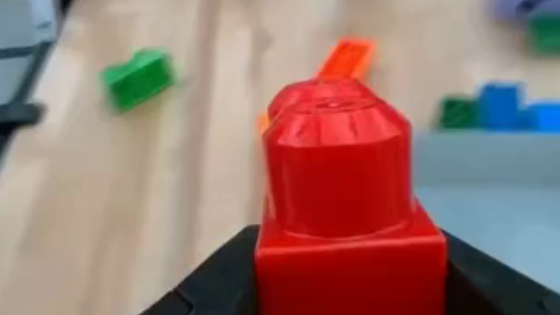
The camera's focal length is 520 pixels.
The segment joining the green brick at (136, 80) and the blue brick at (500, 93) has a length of twelve inches.
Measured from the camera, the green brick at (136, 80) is nineteen inches away.
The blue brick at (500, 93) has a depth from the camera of sixteen inches.
